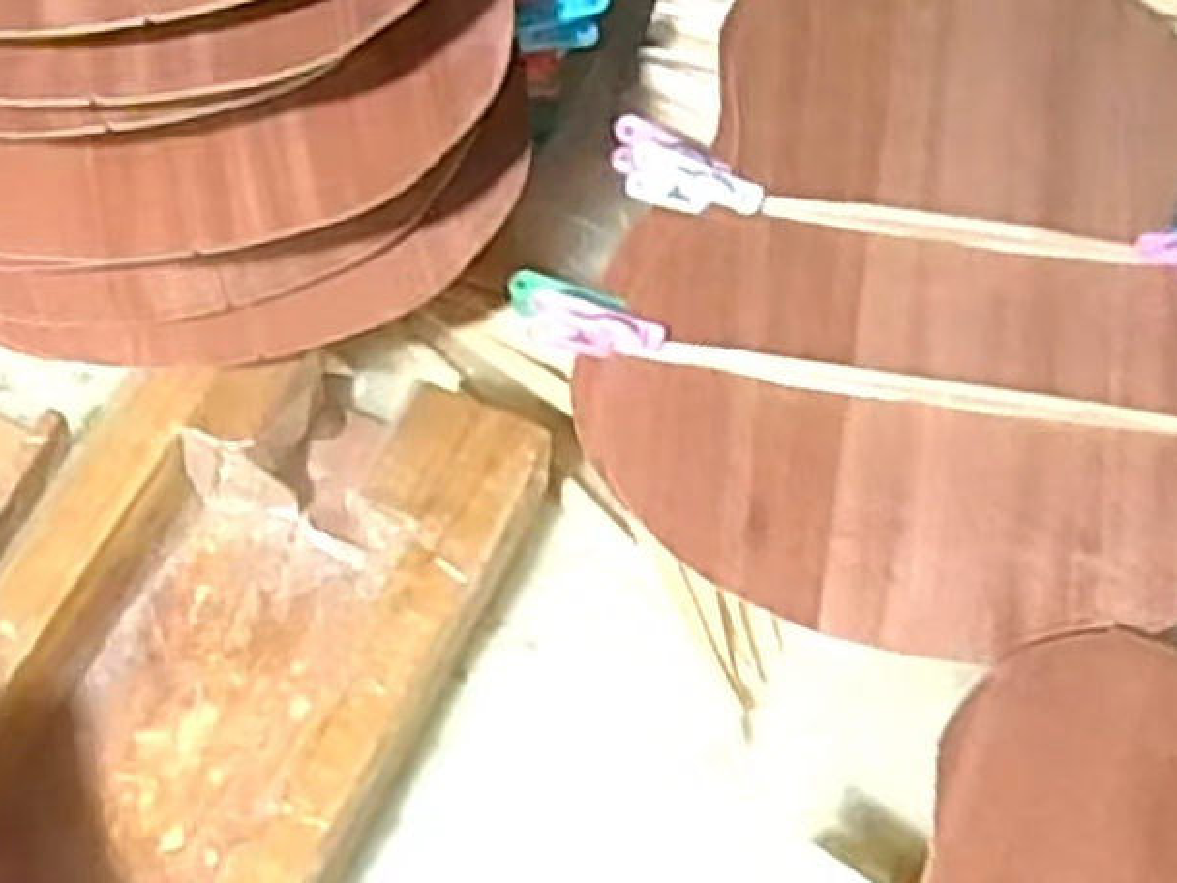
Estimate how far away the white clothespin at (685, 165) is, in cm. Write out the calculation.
Opposite edges: (612, 137), (764, 207)
Real span ≈ 7.3 cm
Span in the image = sqrt((764 - 612)^2 + (207 - 137)^2) = 167 px
Focal length ≈ 1440 px
Distance from the camera = focal length * real span / span in the image = 1440 * 7.3 / 167 = 62.9 cm
